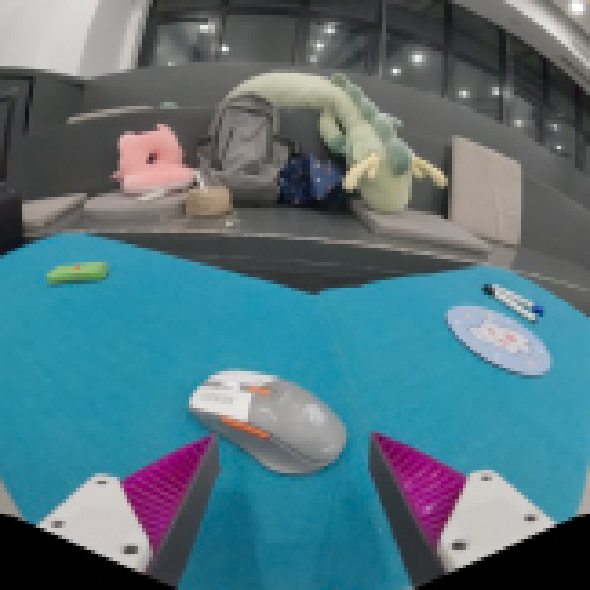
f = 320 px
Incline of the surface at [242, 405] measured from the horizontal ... 13 deg
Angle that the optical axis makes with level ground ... 25 deg
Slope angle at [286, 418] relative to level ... 17 deg
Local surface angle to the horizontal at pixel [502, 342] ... 1 deg
